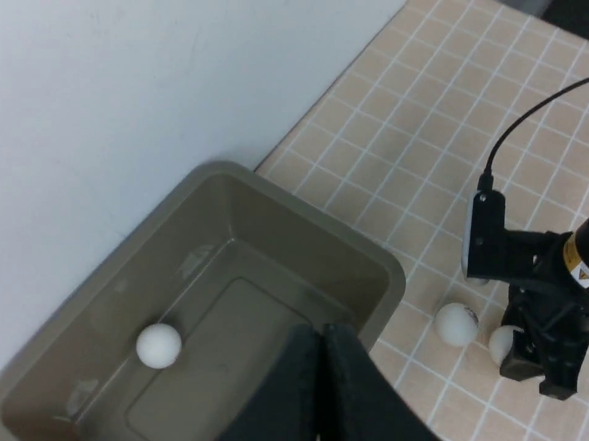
(1) Point (123, 167) is less than 70 centimetres from camera, true?
[a] Yes
[b] No
Solution: a
(2) Point (53, 206) is less than 90 centimetres from camera, true?
[a] Yes
[b] No
Solution: a
(3) Point (78, 19) is less than 19 centimetres from camera, true?
[a] No
[b] Yes
Solution: a
(4) The box @ (293, 239) is less than 22 centimetres from camera, true?
[a] No
[b] Yes
Solution: a
(5) Point (450, 199) is less than 120 centimetres from camera, true?
[a] Yes
[b] No
Solution: a
(6) Point (275, 122) is less than 40 centimetres from camera, true?
[a] No
[b] Yes
Solution: a
(7) How much distance separates the camera from point (243, 148)?
[a] 57.9 centimetres
[b] 133.7 centimetres
[c] 38.1 centimetres
[d] 87.9 centimetres
Solution: a
